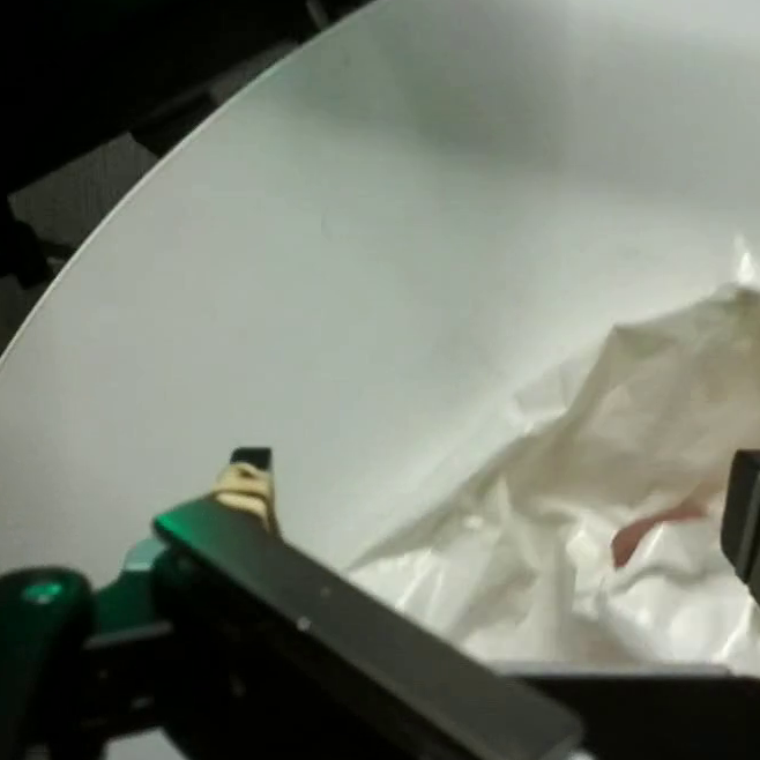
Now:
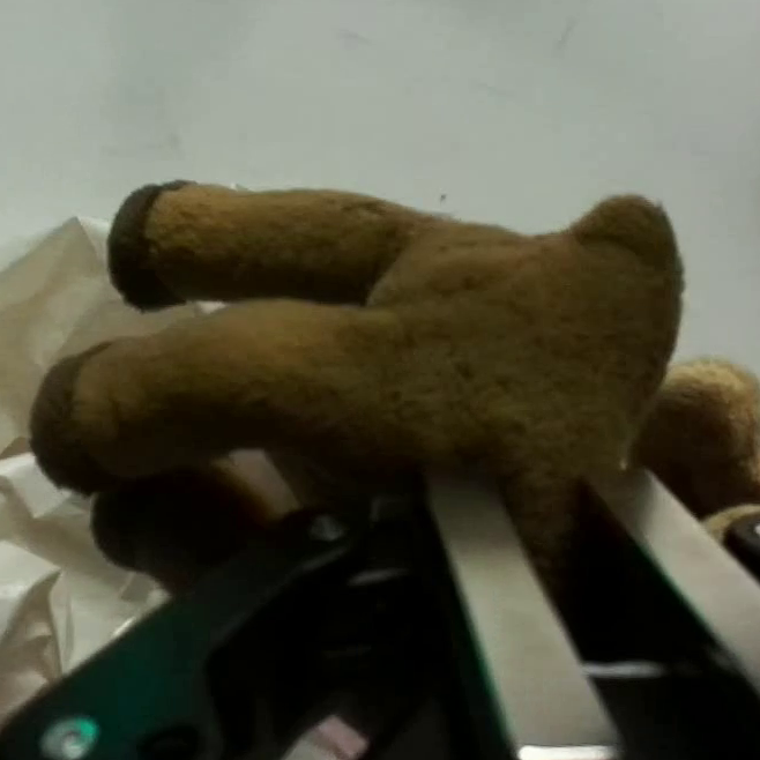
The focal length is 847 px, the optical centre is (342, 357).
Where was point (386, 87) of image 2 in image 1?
[679, 289]
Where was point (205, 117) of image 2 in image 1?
[530, 355]
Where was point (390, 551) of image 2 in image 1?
on the gripper
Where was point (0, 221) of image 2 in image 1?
[369, 495]
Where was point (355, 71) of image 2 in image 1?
[649, 283]
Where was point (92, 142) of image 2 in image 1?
[434, 404]
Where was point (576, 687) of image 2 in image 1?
on the gripper
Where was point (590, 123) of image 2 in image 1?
out of view
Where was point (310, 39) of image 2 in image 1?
[602, 267]
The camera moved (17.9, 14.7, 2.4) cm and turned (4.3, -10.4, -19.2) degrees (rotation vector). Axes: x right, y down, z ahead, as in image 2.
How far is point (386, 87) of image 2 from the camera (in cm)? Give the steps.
In image 1: (679, 289)
Lens distortion: small
Without the rotation = (679, 289) rotated by (-4.3, 10.4, 19.2) degrees = (864, 501)
Shift in x = 864 - 386 = 478 px
Pixels from centre = 864 - 342 = 522 px
Depth = (focal length * move right - pixels from centre * move ahead) / shift = (847 * 17.9 - 522 * 2.4) / 478 = (15161.3 - 1252.8) / 478 = 13908.5 / 478 = 29.1 cm
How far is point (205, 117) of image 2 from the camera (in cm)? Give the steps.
In image 1: (530, 355)
Lens distortion: small
Without the rotation = (530, 355) rotated by (-4.3, 10.4, 19.2) degrees = (677, 512)
Shift in x = 677 - 205 = 472 px
Pixels from centre = 677 - 342 = 335 px
Depth = (focal length * move right - pixels from centre * move ahead) / shift = (847 * 17.9 - 335 * 2.4) / 472 = (15161.3 - 804) / 472 = 14357.3 / 472 = 30.4 cm
